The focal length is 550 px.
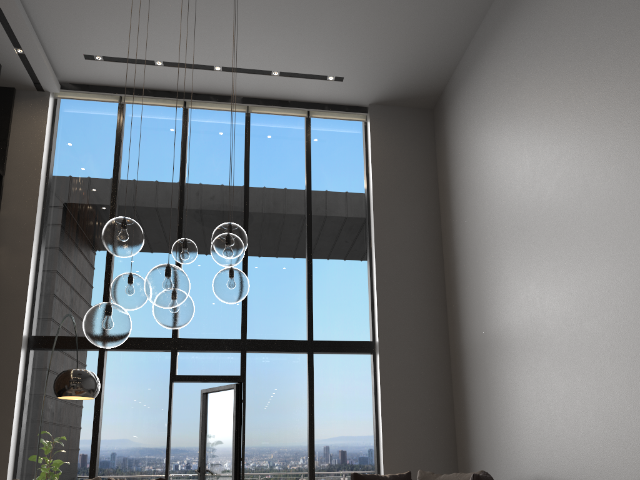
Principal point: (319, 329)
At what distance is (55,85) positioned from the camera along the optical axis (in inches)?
277

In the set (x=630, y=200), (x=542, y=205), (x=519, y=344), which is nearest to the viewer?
(x=630, y=200)

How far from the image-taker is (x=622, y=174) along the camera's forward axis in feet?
13.0

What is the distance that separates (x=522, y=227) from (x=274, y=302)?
3.26 meters

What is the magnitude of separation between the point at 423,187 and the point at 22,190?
5220 mm

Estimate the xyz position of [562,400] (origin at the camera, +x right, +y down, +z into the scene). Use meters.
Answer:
(2.06, 0.61, 4.64)

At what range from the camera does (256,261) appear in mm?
7326

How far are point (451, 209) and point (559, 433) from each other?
11.6 ft

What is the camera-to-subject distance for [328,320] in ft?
23.9

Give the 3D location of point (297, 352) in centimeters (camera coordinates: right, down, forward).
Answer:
(-29, 30, 703)

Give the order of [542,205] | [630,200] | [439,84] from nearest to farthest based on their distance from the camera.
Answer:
[630,200] < [542,205] < [439,84]

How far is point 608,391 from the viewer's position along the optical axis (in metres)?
4.07

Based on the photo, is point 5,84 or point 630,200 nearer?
point 630,200

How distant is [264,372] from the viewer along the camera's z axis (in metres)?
7.00

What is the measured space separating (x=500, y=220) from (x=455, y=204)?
1.33 meters

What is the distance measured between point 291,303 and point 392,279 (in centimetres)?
138

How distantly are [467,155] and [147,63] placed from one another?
4201mm

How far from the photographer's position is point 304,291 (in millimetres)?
7328

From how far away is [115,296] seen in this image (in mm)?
3363

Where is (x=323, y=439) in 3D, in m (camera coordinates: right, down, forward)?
(0.04, 1.39, 6.92)

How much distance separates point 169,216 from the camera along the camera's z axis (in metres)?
7.29

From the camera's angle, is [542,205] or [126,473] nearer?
[542,205]
